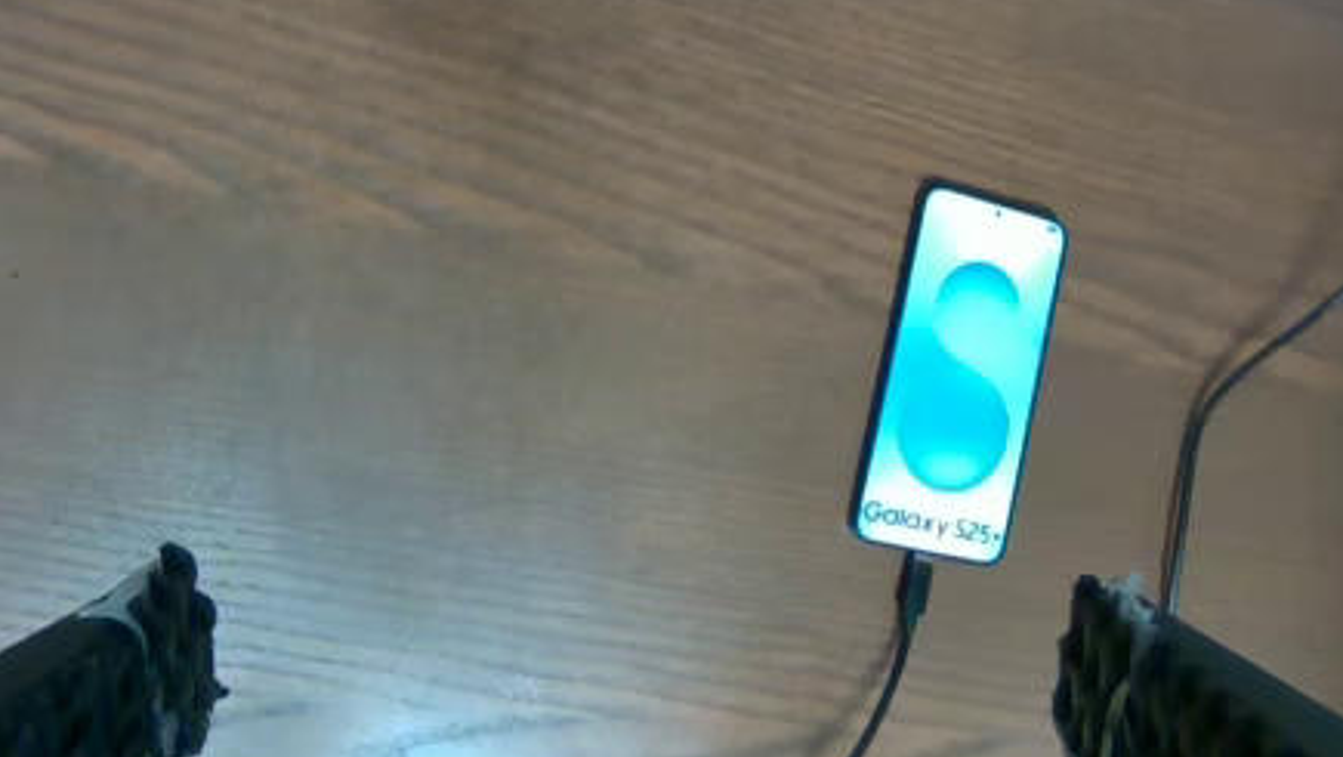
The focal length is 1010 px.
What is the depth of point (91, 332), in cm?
35.6
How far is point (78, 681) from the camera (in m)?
0.077
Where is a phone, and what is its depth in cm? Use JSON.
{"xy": [933, 495], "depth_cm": 43.8}
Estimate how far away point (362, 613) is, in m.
0.379
